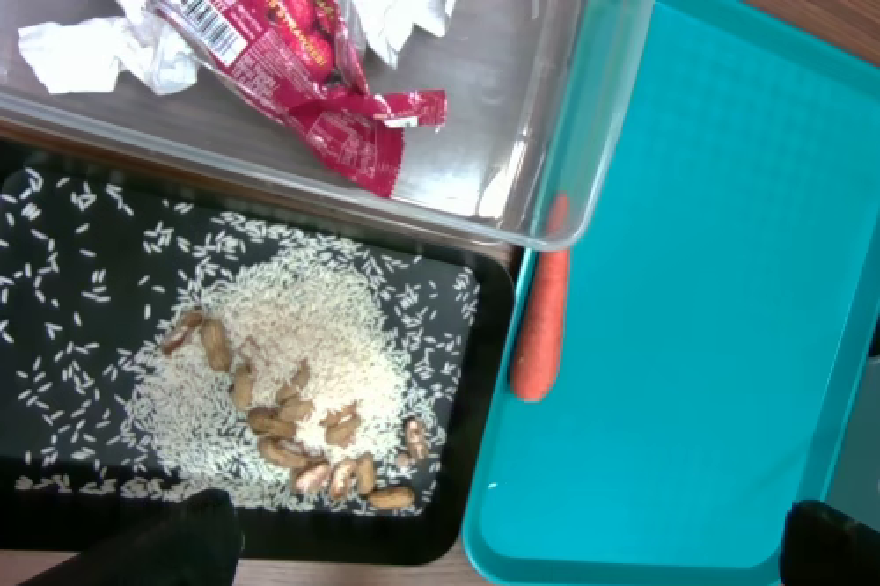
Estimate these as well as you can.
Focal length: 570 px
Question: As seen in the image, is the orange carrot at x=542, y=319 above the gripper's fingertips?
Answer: yes

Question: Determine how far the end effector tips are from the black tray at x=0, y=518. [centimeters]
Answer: approx. 33.3 centimeters

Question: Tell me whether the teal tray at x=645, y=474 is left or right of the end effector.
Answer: right

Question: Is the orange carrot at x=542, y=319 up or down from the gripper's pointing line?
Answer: down

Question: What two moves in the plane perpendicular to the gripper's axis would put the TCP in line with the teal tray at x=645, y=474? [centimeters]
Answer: right 9.8 centimeters, then down 21.6 centimeters

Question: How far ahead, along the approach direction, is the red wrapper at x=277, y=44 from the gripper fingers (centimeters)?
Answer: approx. 22.7 centimeters

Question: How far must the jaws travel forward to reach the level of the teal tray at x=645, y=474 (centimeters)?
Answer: approx. 25.6 centimeters

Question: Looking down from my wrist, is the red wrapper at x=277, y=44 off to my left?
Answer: yes

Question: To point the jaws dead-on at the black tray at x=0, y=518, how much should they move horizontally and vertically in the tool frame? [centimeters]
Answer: left 26.1 centimeters, then down 14.7 centimeters

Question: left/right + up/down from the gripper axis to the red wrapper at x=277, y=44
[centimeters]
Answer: left 11.1 centimeters, then up 7.0 centimeters

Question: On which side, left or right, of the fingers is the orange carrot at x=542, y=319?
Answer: right

